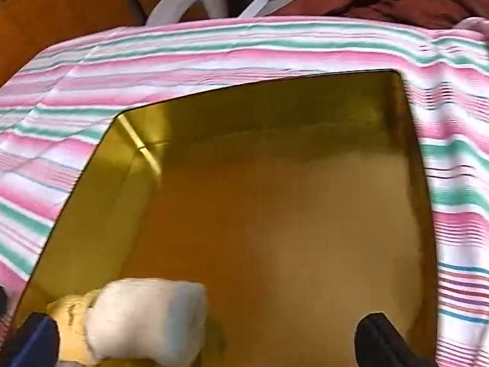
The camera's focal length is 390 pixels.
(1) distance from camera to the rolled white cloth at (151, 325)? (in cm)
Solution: Approximately 21.8 cm
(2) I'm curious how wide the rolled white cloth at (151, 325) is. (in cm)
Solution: Approximately 5.0 cm
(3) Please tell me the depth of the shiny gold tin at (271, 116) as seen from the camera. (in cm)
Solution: Approximately 34.1 cm
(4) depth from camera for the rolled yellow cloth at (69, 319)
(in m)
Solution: Approximately 0.249 m
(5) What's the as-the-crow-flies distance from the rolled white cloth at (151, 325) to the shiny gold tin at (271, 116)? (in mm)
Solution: Approximately 213 mm
